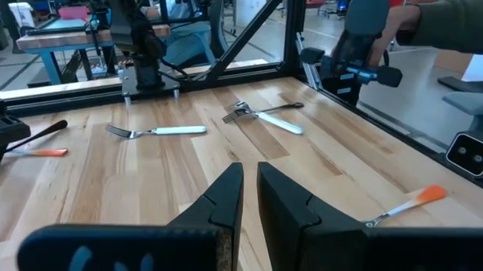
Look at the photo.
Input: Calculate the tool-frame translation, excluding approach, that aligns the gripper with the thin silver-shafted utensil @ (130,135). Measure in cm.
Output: 18.4cm to the left / 10.8cm down
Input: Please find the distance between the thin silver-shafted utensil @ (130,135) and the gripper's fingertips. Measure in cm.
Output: 38.8cm
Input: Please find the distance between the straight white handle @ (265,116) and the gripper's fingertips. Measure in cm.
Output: 38.0cm
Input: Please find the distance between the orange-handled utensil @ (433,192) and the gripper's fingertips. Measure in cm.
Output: 31.9cm
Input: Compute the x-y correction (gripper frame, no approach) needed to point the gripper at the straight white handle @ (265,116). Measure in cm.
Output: 5.6cm to the right / 8.7cm down
